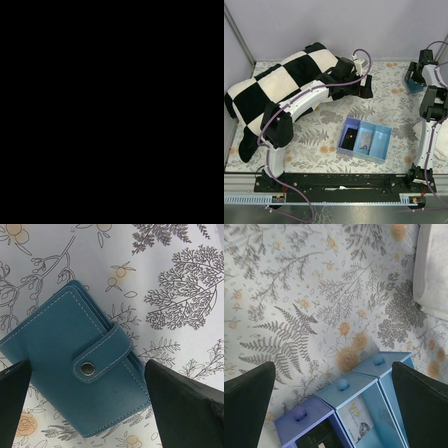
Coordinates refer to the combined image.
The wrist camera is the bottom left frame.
What depth would a depth sensor at the camera report for the small teal stitched card holder near x=65, y=341 (millimetres)? No need to be exact.
=> 137 mm
Please work out how wide the small teal stitched card holder near x=65, y=341 is. I need it in millimetres. No need to be exact.
=> 103 mm
